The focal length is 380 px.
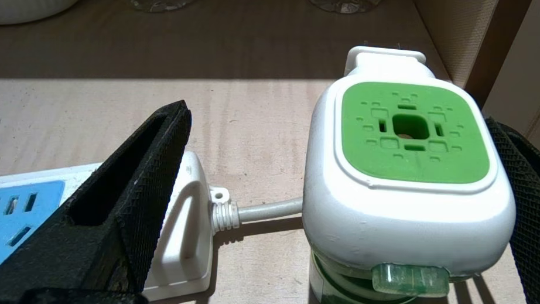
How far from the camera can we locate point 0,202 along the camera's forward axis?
14.7 centimetres

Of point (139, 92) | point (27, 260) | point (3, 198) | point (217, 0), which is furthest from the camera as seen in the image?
point (217, 0)

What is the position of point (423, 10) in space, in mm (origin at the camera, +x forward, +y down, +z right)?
(283, -112, 121)

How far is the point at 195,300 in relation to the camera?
0.149 meters

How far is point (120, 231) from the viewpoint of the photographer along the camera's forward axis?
0.077m

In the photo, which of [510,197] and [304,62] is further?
[304,62]

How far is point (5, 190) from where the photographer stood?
5.93 inches

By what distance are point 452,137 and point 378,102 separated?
0.020m

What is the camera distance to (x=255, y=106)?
0.723ft

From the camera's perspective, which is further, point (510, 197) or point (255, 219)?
point (255, 219)

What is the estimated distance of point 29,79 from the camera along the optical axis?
248 millimetres

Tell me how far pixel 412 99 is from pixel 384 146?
0.060ft

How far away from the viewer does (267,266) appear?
0.156m

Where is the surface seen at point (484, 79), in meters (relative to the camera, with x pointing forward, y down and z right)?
(0.215, -0.044, 0.130)

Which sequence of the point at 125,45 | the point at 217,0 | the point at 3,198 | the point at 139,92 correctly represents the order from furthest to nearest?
the point at 217,0
the point at 125,45
the point at 139,92
the point at 3,198

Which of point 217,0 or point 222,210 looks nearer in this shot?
point 222,210

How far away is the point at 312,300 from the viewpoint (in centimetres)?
14.7

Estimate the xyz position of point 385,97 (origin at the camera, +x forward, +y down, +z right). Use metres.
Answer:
(0.094, -0.014, 0.030)

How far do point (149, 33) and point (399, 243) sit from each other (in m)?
0.261

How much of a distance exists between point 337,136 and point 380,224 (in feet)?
0.074

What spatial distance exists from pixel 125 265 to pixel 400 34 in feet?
0.828

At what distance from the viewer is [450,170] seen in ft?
0.256

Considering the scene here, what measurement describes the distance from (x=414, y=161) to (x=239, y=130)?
136 mm
